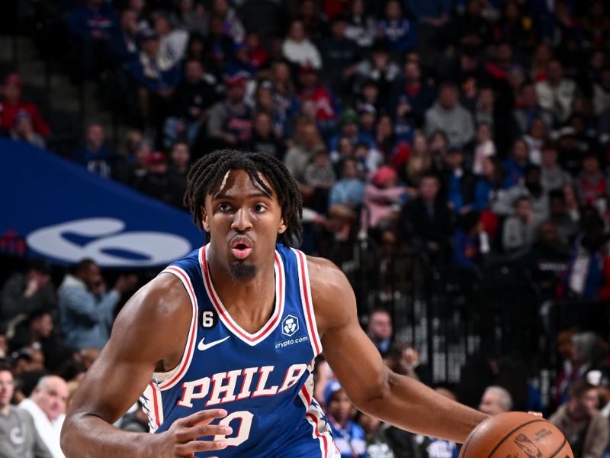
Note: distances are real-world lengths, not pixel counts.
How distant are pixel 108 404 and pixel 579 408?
5.79 meters

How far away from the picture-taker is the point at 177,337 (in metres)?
3.79

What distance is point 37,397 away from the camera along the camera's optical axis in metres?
7.75

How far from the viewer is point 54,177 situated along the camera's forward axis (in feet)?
33.4

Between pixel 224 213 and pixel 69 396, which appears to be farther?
pixel 69 396

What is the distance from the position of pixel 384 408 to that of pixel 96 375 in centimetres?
118

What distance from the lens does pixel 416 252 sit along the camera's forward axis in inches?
422

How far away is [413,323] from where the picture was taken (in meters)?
10.3

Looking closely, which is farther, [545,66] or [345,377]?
[545,66]

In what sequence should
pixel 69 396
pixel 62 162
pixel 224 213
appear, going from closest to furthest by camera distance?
pixel 224 213 < pixel 69 396 < pixel 62 162

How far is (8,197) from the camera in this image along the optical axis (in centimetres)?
1006

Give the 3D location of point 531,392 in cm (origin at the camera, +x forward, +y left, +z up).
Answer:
(946, -183, -132)

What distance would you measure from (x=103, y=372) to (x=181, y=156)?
7.84 meters

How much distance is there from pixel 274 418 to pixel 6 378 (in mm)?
3679

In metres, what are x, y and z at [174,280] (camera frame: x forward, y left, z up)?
(3.90, 0.43, -0.17)

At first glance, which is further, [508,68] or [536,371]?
[508,68]

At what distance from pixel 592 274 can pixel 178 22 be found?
19.3 feet

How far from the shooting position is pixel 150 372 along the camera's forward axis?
371cm

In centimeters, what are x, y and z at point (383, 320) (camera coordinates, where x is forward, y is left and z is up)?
(957, -64, -75)

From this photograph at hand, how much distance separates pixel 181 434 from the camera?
3191 millimetres

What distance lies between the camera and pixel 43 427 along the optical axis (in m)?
7.59

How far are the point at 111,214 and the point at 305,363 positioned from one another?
21.3 feet

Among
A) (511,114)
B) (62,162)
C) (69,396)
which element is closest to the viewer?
(69,396)
